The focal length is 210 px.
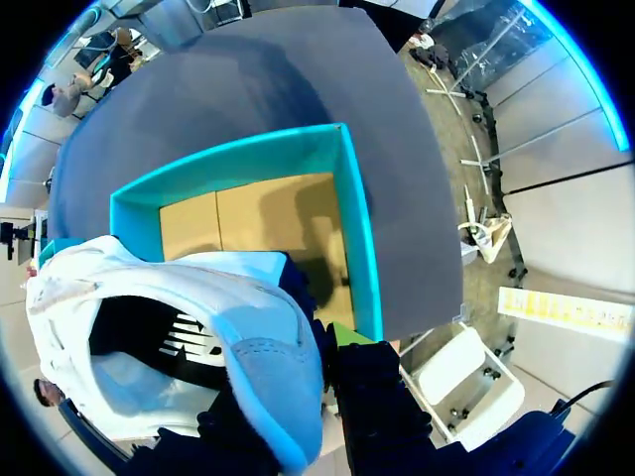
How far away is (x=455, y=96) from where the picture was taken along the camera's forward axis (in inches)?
44.45

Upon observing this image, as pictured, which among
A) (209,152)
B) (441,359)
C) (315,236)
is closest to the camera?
(209,152)

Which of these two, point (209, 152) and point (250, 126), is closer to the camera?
point (209, 152)

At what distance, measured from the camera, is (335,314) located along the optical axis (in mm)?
347

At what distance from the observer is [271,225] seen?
0.35 metres

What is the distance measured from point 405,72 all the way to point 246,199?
19.00 inches

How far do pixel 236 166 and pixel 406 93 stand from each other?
39.8 centimetres

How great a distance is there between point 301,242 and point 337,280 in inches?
3.46

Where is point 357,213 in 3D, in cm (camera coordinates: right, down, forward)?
(4.6, -3.2, 22.3)

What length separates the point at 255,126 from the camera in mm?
350

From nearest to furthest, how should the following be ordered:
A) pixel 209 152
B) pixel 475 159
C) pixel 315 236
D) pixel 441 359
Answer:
pixel 209 152, pixel 315 236, pixel 441 359, pixel 475 159

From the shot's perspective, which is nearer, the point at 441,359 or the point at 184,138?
the point at 184,138

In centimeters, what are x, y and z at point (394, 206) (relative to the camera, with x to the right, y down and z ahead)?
(14.0, -6.5, 35.2)

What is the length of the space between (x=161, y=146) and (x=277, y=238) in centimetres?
36.5

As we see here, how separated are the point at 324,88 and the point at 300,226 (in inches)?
11.70

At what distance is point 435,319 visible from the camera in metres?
0.35

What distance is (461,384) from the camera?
103.7 centimetres

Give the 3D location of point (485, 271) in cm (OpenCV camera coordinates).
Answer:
(122.6, 20.2, 113.5)

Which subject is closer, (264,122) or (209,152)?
(209,152)

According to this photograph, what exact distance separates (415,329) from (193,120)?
64.2 centimetres

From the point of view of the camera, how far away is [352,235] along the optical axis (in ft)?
0.89

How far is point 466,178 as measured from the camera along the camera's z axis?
3.728 ft

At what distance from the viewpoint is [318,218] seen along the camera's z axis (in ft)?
1.14
